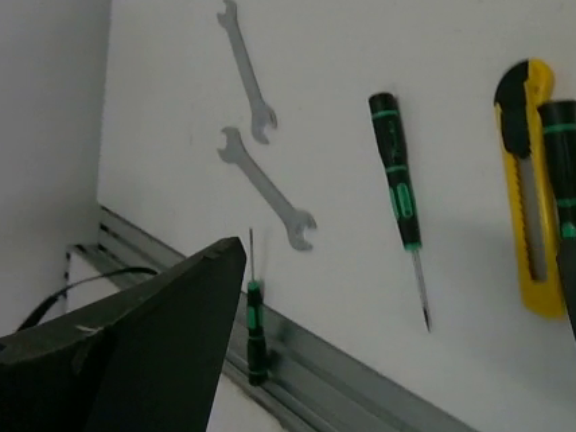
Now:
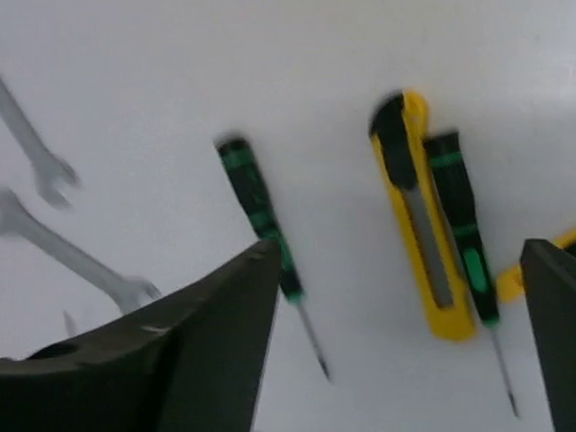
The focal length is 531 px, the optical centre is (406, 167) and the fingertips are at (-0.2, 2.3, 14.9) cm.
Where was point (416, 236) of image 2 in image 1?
[522, 204]
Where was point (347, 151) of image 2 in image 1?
[475, 117]
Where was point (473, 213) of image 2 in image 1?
out of view
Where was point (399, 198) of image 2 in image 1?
[511, 165]
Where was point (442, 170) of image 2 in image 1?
[551, 137]
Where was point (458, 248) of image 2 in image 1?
[559, 221]
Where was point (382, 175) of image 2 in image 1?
[499, 141]
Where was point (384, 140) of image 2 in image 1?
[504, 107]
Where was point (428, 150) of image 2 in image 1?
[543, 118]
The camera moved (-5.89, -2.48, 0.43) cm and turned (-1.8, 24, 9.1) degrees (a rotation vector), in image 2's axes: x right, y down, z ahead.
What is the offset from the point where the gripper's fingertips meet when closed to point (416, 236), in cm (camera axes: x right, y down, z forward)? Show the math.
In image 1: (522, 204)
Lens distortion: small
With the camera's turn undone = (522, 204) rotated by (1.8, -24, -9.1) degrees = (300, 186)
Disparity in x = 300 - 416 = -116 px
Pixels from centre = 300 - 406 = -106 px
Depth = (focal length * move right - pixels from centre * move ahead) / disparity = (531 * (-5.89) - (-106) * 0.43) / (-116) = (-3127.59 - (-45.58)) / (-116) = -3082.01 / (-116) = 26.6 cm
Right of the camera = (x - centre x) * depth / focal length = (416 - 406) * 26.6 / 531 = 0.5 cm
Down from the camera = (y - centre y) * depth / focal length = (236 - 167) * 26.6 / 531 = 3.5 cm
From the fingertips = (right, down, depth) - fingertips = (0.5, 3.5, 26.6) - (-0.2, 2.3, 14.9) = (0.7, 1.2, 11.7) cm
Between the fingers? no
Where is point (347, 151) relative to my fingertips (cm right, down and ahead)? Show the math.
In image 1: (475, 117)
Lens distortion: small
With the camera's turn undone = (475, 117) rotated by (1.8, -24, -9.1) degrees = (238, 105)
Disparity in x = 238 - 347 = -109 px
Pixels from centre = 238 - 406 = -168 px
Depth = (focal length * move right - pixels from centre * move ahead) / disparity = (531 * (-5.89) - (-168) * 0.43) / (-109) = (-3127.59 - (-72.24)) / (-109) = -3055.35 / (-109) = 28.0 cm
Right of the camera = (x - centre x) * depth / focal length = (347 - 406) * 28.0 / 531 = -3.1 cm
Down from the camera = (y - centre y) * depth / focal length = (151 - 167) * 28.0 / 531 = -0.8 cm
From the fingertips = (right, down, depth) - fingertips = (-3.1, -0.8, 28.0) - (-0.2, 2.3, 14.9) = (-2.9, -3.1, 13.1) cm
Between the fingers? no
